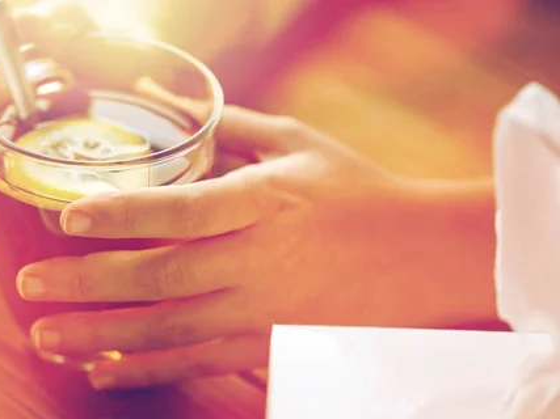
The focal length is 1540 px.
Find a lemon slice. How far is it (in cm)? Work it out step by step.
Position in the image: (75, 148)
Endpoints: (5, 173), (151, 148)
Size in pixels = sqrt((151 - 5)^2 + (173 - 148)^2) = 148 px
Actual size: about 5.2 cm
Distance = focal length * actual size / size in pixels = 1540 * 5.2 / 148 = 54.1 cm
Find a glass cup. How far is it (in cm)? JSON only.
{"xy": [85, 149], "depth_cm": 54.2}
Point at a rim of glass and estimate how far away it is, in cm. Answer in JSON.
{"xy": [109, 164], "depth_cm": 49.5}
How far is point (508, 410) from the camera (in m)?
0.458
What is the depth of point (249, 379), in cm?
56.1
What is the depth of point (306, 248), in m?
0.570
